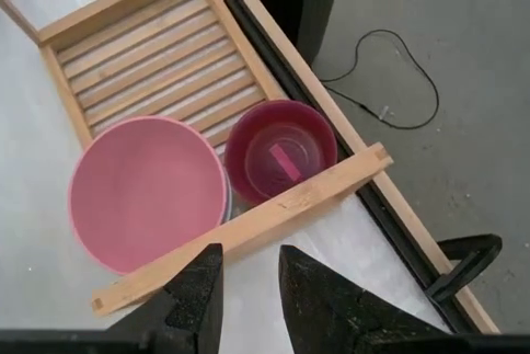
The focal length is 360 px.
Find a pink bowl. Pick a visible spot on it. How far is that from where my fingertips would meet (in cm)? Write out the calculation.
Where the fingertips would meet: pixel (254, 260), depth ~ 10.9 cm
Pink bowl: pixel (147, 193), depth ~ 35.2 cm
Ahead = object depth - fingertip depth = 35.2 - 10.9 = 24.3 cm
Right of the fingertips ~ -8.2 cm
Down from the fingertips ~ -2.5 cm
Distance = sqrt(ahead**2 + right**2 + down**2) = sqrt(24.3**2 + (-8.2)**2 + (-2.5)**2) = 25.8 cm
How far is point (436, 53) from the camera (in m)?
1.364
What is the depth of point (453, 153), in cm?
126.9
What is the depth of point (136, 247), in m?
0.328
